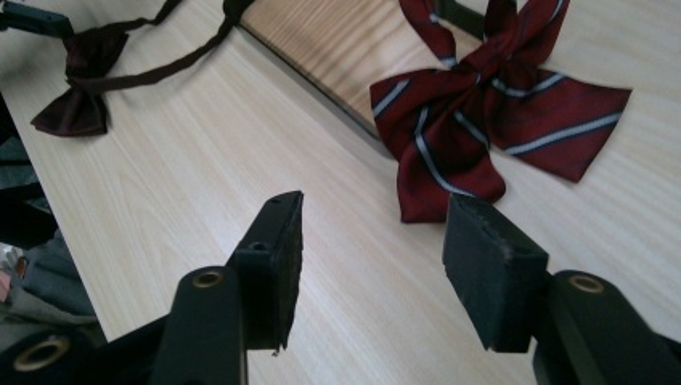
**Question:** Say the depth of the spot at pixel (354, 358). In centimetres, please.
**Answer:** 19.8

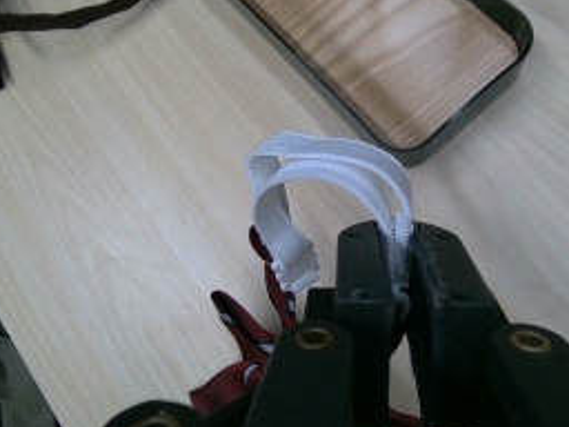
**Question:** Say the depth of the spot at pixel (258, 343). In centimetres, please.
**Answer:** 25.0

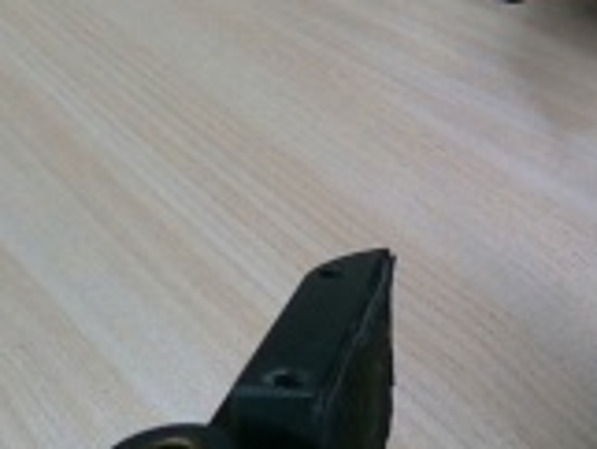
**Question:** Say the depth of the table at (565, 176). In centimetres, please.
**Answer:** 15.1

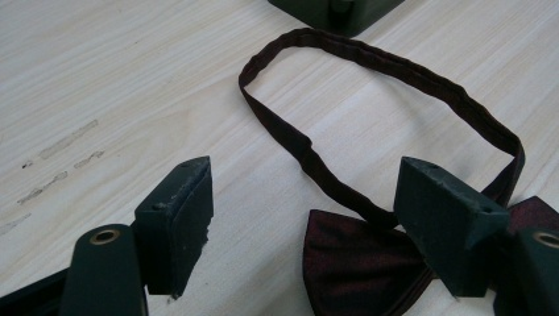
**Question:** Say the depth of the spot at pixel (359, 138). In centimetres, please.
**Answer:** 16.8

